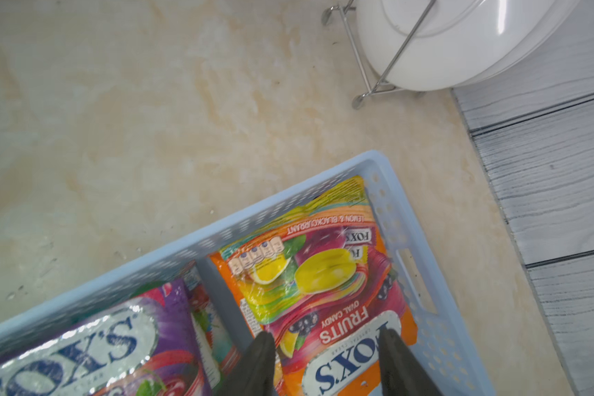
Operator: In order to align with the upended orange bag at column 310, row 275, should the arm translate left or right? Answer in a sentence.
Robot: To line up with the upended orange bag at column 310, row 275, the gripper must shift left.
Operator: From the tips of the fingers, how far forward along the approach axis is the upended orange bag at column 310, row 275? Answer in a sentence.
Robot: The remaining forward travel before the fingers are even with the upended orange bag at column 310, row 275 is 7.6 centimeters.
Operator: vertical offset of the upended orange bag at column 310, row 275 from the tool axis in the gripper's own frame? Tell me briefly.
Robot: It's 4.1 centimeters down.
